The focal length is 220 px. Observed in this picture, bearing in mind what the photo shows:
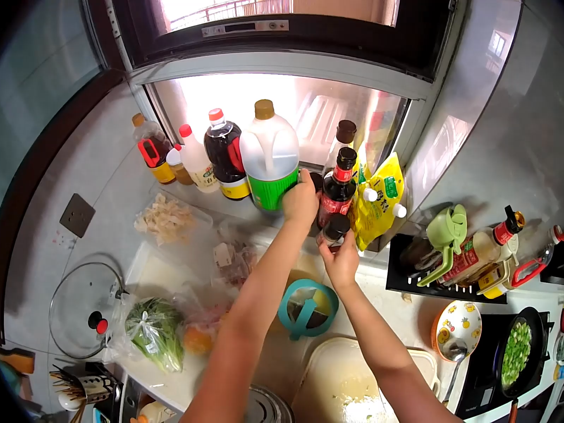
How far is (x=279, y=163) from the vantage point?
16.59 inches

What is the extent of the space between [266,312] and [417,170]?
0.37 meters

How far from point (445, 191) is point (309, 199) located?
0.838 ft

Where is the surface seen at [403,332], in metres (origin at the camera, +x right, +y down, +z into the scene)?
(0.362, 0.369, 0.507)

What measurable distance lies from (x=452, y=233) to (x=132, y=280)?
89.6cm

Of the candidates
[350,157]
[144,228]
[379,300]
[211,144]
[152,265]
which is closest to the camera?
[350,157]

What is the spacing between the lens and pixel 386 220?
385mm

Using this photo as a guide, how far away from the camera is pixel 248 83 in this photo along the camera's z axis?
1.95 m

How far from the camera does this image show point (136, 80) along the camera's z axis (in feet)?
1.37

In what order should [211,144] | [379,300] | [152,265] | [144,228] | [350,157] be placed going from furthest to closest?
[152,265] → [379,300] → [144,228] → [211,144] → [350,157]

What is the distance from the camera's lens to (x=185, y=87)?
196.4 centimetres

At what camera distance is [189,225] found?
1.763ft

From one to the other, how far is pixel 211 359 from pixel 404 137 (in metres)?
0.53

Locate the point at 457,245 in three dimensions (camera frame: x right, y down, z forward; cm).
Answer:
(25.5, 4.9, 23.7)

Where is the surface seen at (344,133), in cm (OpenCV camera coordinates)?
(11.1, -14.1, 36.1)

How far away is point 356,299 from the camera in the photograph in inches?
14.96

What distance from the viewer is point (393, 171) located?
39.4 cm

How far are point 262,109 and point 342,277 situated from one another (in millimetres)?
356

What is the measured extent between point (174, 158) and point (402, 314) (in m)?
0.82

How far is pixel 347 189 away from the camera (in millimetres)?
400

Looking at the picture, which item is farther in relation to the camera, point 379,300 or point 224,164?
point 379,300

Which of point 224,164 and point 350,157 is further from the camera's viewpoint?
point 224,164
